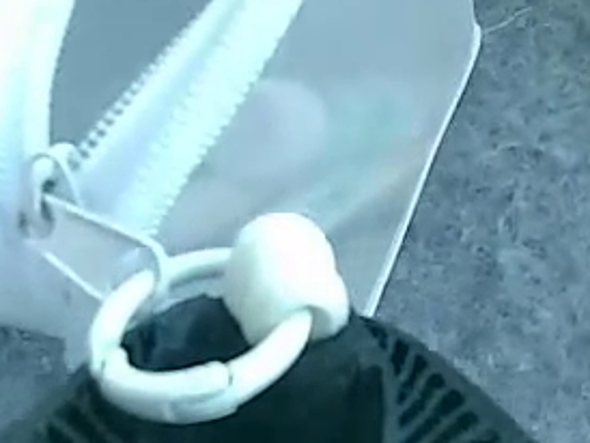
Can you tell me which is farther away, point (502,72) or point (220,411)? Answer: Point (502,72).
